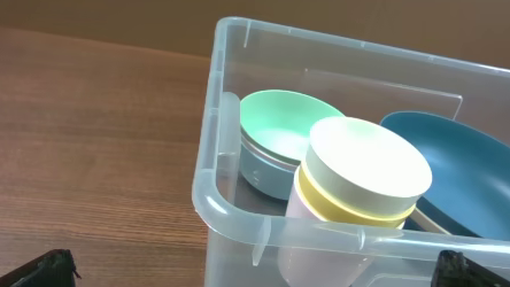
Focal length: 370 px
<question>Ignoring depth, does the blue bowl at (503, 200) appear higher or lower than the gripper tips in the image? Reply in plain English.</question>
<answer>In the image, the blue bowl at (503, 200) appears higher than the gripper tips.</answer>
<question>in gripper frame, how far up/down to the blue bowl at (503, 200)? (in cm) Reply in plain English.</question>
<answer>The TCP, moving up or down in the gripper frame to center on the blue bowl at (503, 200), needs to go 15.7 centimeters down.</answer>
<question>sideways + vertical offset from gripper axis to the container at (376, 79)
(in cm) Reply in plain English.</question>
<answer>To line the gripper up with the container at (376, 79) in its own frame, it should move 13.1 centimeters to the right and 5.2 centimeters down.</answer>
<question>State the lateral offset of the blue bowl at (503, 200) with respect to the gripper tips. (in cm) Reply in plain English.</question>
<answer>Measured sideways from the fingers, the position of the blue bowl at (503, 200) is 25.8 centimeters to the right.</answer>
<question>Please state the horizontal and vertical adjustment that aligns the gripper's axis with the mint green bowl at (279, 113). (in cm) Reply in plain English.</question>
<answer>Aligning the claw with the mint green bowl at (279, 113) in the gripper frame takes 2.6 centimeters to the right and 8.3 centimeters down.</answer>
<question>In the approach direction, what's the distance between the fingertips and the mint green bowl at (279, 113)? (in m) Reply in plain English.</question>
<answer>Only counting the approach direction, the mint green bowl at (279, 113) is forward of the fingertip plane by 0.303 meters.</answer>
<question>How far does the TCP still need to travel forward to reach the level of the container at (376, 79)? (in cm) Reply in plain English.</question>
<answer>Along where the gripper points, the separation between its tips and the container at (376, 79) is 32.2 centimeters.</answer>
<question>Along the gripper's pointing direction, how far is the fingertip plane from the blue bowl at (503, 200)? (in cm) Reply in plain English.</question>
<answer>The remaining forward travel before the fingers are even with the blue bowl at (503, 200) is 24.6 centimeters.</answer>
